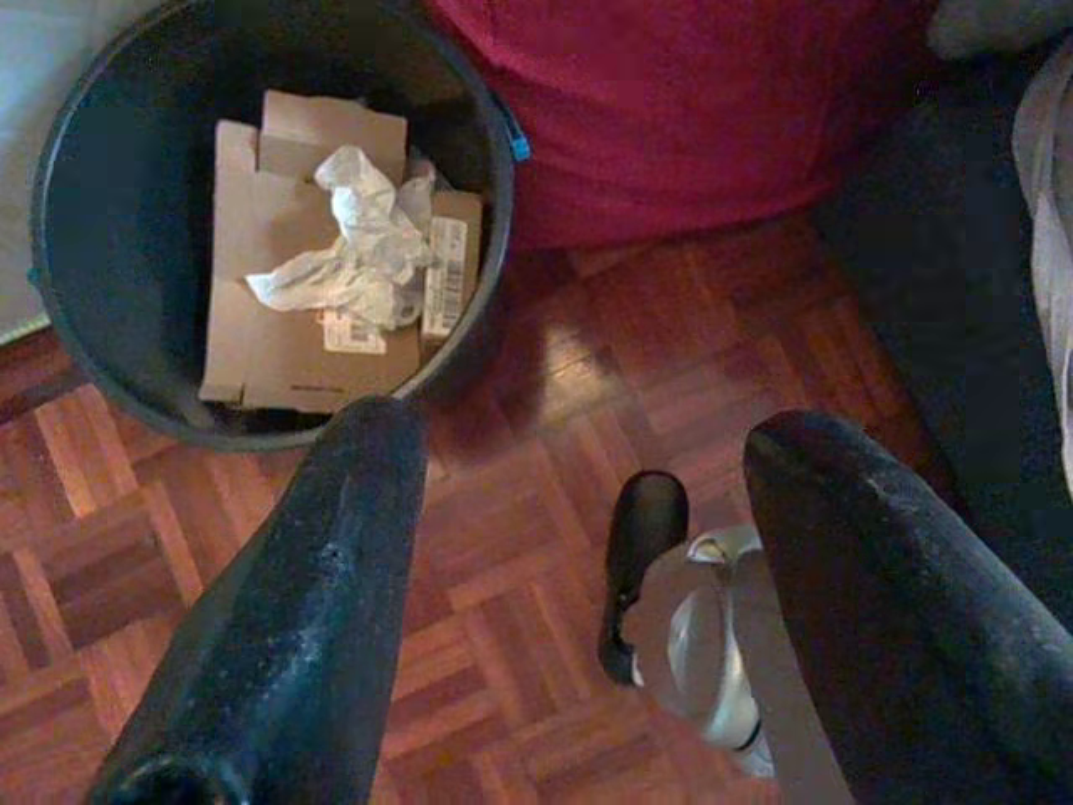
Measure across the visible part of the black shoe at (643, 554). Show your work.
Physical span ≈ 19.7 cm
Edge pixels: (618, 684), (660, 473)
Apparent span = sqrt((660 - 618)^2 + (684 - 473)^2) = 215 px
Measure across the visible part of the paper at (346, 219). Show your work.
Physical span ≈ 12.6 cm
Edge pixels: (332, 307), (359, 149)
Apparent span = sqrt((359 - 332)^2 + (307 - 149)^2) = 160 px
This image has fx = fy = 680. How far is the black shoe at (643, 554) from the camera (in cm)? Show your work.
Depth = focal length * physical span / apparent span = 680 * 19.7 / 215 = 62.3 cm
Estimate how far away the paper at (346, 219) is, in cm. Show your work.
Depth = focal length * physical span / apparent span = 680 * 12.6 / 160 = 53.5 cm
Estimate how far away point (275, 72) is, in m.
0.49
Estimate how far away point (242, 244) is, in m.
0.52
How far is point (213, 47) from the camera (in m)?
0.46
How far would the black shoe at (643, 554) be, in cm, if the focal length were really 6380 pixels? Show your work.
Depth = focal length * physical span / apparent span = 6380 * 19.7 / 215 = 584.6 cm
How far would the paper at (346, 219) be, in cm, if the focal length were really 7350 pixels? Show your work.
Depth = focal length * physical span / apparent span = 7350 * 12.6 / 160 = 578.8 cm
